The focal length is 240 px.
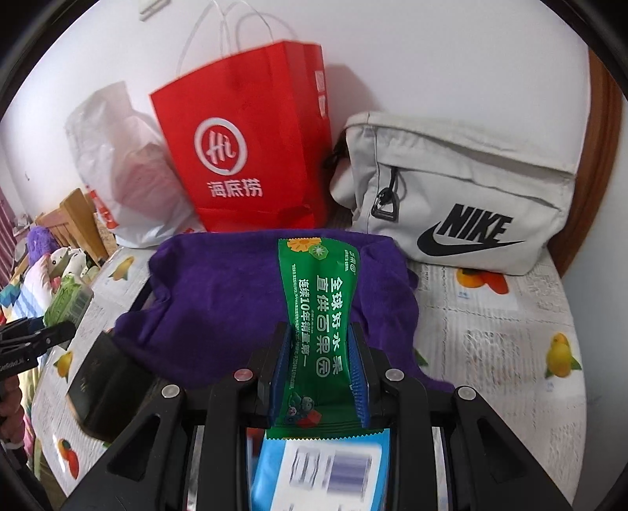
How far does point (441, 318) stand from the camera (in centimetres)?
24.5

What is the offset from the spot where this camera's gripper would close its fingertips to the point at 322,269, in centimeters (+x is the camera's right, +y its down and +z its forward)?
(0.1, -3.6, 0.4)

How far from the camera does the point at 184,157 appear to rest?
29.6 cm

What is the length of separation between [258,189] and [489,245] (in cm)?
30.5

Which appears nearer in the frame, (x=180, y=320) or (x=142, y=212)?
(x=180, y=320)

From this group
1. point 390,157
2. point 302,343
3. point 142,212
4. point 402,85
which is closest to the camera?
point 302,343

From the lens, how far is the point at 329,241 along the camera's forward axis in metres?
0.15

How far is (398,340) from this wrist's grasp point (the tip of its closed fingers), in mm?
107

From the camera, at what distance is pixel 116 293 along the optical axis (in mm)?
328

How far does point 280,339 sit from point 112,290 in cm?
44.5

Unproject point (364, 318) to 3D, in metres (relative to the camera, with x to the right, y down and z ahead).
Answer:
(0.047, 0.053, 0.243)

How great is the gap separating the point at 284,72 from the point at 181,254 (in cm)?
30.0

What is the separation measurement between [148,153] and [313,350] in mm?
444

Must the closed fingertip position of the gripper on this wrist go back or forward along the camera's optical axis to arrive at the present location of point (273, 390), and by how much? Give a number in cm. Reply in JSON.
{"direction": "back", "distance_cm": 5.7}

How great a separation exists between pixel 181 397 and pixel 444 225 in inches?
10.90

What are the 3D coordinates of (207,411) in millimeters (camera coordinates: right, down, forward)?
(-37, 47, 63)

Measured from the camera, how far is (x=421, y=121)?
0.21 m

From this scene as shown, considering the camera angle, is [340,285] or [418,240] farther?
[418,240]

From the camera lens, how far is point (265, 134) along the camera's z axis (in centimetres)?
24.5

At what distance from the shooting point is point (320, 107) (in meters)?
0.27

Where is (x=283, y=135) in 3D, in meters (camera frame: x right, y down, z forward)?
(-0.041, -0.149, 0.243)

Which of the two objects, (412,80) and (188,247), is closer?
(412,80)

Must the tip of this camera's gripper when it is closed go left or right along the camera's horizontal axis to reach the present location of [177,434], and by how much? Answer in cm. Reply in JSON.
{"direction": "left", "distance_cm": 4.2}

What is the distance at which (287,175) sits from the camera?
0.921 feet

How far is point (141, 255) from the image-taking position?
39.1 centimetres

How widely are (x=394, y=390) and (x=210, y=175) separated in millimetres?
349

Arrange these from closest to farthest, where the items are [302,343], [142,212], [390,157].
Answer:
1. [302,343]
2. [390,157]
3. [142,212]
